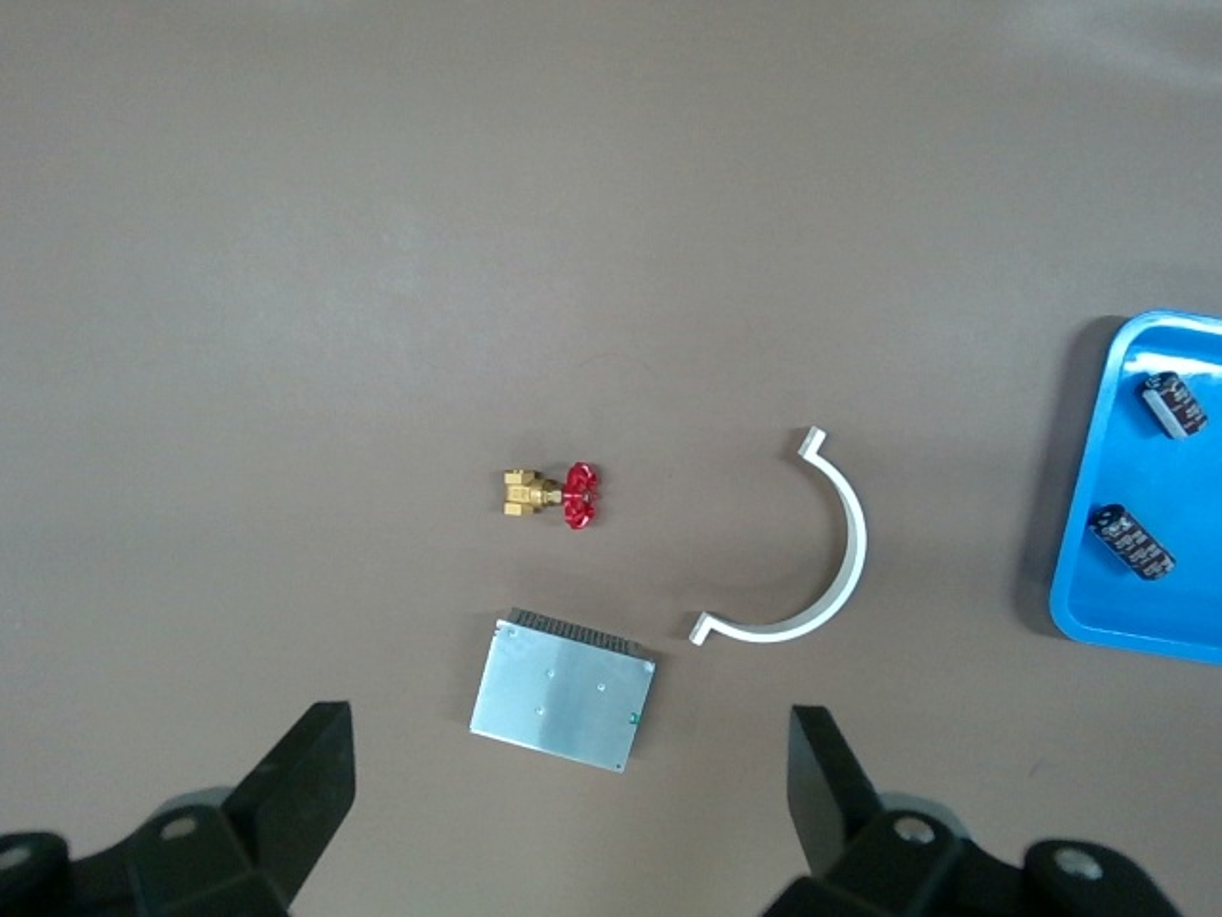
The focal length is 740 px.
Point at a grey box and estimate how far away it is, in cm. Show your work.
Location: (566, 686)
Edge pixels: (486, 668), (643, 711)
Size in pixels = √((643 - 486)² + (711 - 668)²) = 163 px
Physical size ≈ 13.0 cm
Depth = focal length × physical size / size in pixels = 740 × 13.0 / 163 = 59.0 cm
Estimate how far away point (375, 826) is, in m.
0.647
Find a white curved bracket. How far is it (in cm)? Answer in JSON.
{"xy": [816, 616], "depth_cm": 59.3}
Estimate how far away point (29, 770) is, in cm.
64.6
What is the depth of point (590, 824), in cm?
64.2
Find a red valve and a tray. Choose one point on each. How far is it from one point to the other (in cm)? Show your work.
Red valve: at (579, 491), depth ≈ 56.7 cm
Tray: at (1142, 469), depth ≈ 59.3 cm
Difference across the image ≈ 45.4 cm
Depth difference = 59.3 - 56.7 = 2.6 cm
Straight-line distance = √(difference across the image² + depth difference²) = √(45.4² + 2.6²) = 45.5 cm
